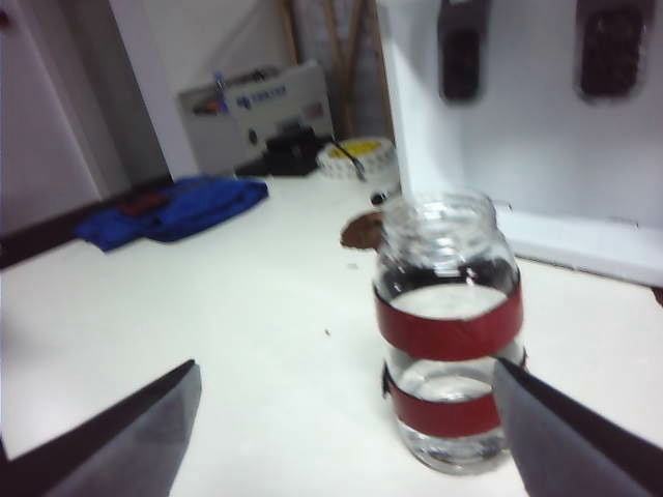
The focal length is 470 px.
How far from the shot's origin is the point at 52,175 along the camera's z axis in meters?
3.64

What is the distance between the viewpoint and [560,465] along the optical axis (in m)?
0.08

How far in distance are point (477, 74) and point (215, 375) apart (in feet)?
0.94

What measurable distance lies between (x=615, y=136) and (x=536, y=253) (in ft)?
0.33

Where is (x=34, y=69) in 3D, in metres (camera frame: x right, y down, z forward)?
(-2.193, -1.287, 3.418)

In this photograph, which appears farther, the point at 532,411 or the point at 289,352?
the point at 289,352

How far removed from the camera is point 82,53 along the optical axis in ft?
11.96

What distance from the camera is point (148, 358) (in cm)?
37.0

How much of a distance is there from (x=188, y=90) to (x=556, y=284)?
6.948ft

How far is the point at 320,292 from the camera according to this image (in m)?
0.41

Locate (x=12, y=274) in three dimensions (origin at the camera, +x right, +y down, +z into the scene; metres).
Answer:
(-0.407, 0.034, 0.593)

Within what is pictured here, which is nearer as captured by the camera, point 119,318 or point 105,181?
point 119,318

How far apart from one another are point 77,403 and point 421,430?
0.26m

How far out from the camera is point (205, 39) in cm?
217.4

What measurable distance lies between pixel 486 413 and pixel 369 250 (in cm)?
26.9

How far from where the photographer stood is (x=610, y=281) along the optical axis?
0.34m

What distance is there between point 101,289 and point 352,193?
0.32 meters

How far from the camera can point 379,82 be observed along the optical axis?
2.12 metres

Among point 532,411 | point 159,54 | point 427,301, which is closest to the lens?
point 532,411

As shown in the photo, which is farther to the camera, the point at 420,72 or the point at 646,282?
the point at 420,72

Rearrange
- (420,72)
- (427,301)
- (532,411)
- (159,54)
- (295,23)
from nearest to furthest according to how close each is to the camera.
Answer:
(532,411)
(427,301)
(420,72)
(159,54)
(295,23)

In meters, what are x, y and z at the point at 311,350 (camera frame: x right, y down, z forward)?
(-0.019, 0.074, 0.338)

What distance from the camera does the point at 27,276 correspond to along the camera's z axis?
57.6 cm
